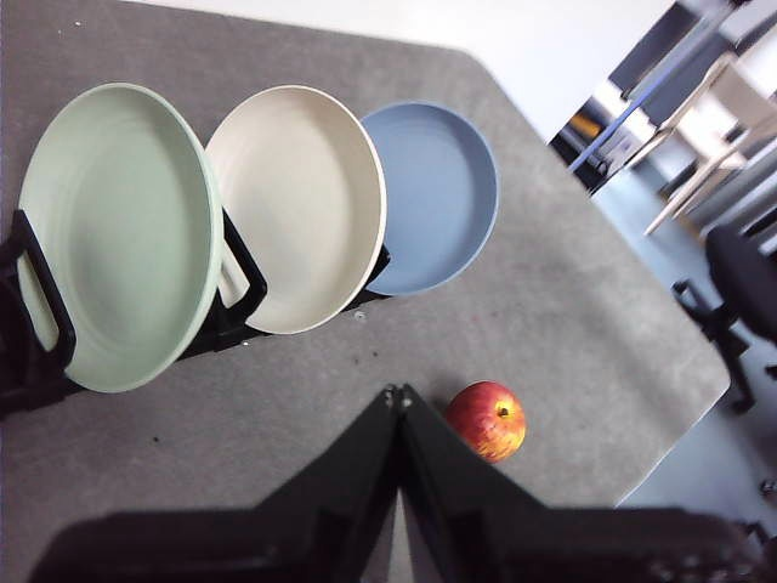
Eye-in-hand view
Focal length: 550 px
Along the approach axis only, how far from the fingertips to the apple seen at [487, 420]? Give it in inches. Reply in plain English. The gripper's remaining advance to be level with the apple seen at [487, 420] is 12.0 inches.
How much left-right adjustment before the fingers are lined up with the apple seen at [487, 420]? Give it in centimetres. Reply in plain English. The horizontal offset in the image from the tool tip to the apple seen at [487, 420] is 8.0 centimetres to the right.
